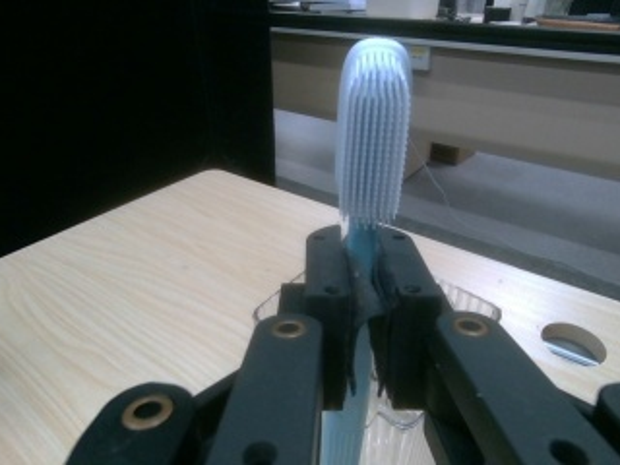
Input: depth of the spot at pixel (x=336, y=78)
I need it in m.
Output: Roughly 1.643 m.
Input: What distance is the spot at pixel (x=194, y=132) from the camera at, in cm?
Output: 135.7 cm.
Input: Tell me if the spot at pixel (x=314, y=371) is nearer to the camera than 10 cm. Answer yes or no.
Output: Yes.
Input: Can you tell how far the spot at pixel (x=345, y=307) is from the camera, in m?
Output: 0.078 m from the camera.
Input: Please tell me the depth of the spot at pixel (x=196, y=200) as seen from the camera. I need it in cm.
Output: Roughly 58.2 cm from the viewpoint.
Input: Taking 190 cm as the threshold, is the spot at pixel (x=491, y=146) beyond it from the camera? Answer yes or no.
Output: No.
